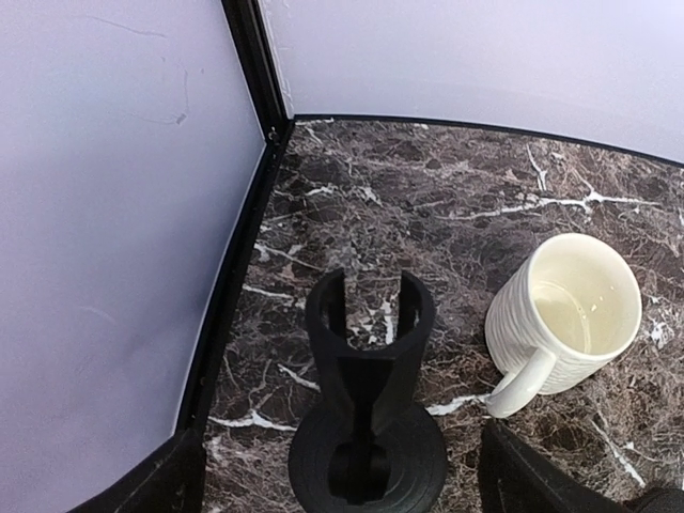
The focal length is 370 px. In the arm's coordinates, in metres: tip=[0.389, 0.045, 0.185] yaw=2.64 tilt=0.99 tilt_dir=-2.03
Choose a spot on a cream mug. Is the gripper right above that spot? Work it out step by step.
Cream mug: at (566, 314)
Going straight down, the gripper lands at: (359, 460)
Offset right in the picture ≈ 0.182 m
Offset up in the picture ≈ 0.095 m
Picture right, in the arm's axes = (cos(yaw), sin(yaw)) = (cos(2.64), sin(2.64)) = (-0.877, 0.481)
Picture up, in the arm's axes = (-sin(yaw), cos(yaw)) = (-0.481, -0.877)
Move = offset right × picture right + offset up × picture up = 0.182 × (-0.877, 0.481) + 0.095 × (-0.481, -0.877) = (-0.205, 0.004) m
Goal = tip + move = (0.389, 0.045) + (-0.205, 0.004) = (0.184, 0.049) m
Distance to move = √((-0.205)² + 0.004²) = 0.205 m
Lined up (within 0.02 m)? 0.205 ≥ 0.02, so no
